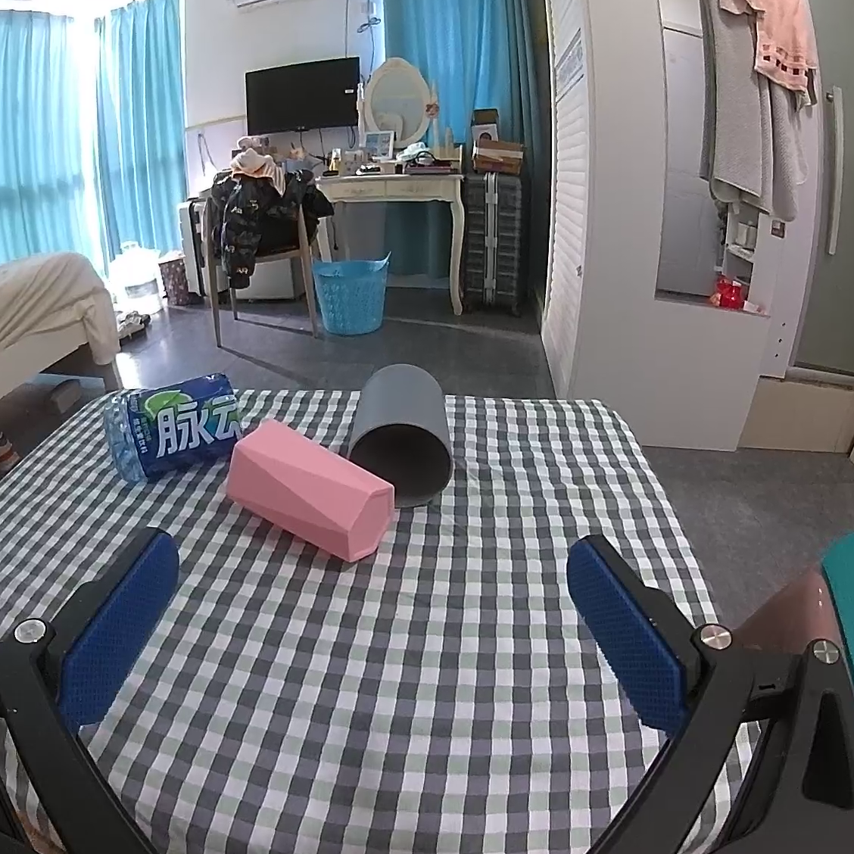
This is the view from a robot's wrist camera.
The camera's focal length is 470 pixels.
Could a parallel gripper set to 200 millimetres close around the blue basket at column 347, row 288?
No
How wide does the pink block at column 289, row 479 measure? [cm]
Roughly 5.6 centimetres
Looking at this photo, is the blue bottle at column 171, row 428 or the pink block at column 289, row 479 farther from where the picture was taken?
The blue bottle
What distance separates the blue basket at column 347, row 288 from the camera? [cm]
Roughly 201.0 centimetres
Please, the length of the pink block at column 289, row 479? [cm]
Roughly 10.8 centimetres
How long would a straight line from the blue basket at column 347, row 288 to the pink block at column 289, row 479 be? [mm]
Roughly 1820 millimetres
